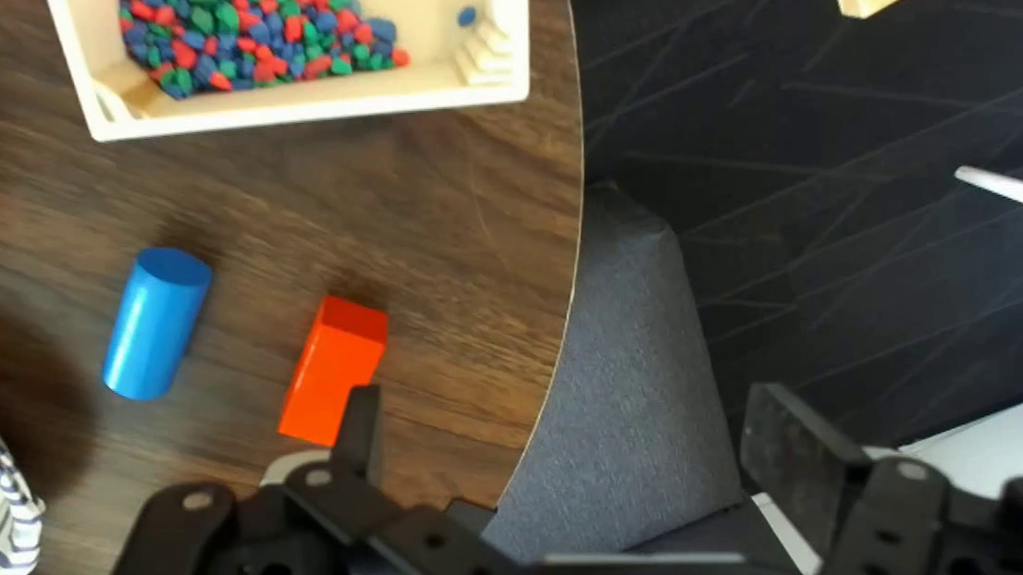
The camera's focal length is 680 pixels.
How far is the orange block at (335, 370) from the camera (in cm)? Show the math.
True span ≈ 6.5 cm
Edge pixels: (309, 441), (360, 305)
Span in the image = √((360 − 309)² + (441 − 305)²) = 145 px
Depth = focal length × true span / span in the image = 680 × 6.5 / 145 = 30.5 cm
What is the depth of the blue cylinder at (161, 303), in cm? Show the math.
True span ≈ 6.6 cm
Edge pixels: (130, 397), (179, 251)
Span in the image = √((179 − 130)² + (397 − 251)²) = 154 px
Depth = focal length × true span / span in the image = 680 × 6.6 / 154 = 29.1 cm
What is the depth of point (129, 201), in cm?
27.7
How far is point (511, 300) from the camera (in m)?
0.31
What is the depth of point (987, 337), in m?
1.67
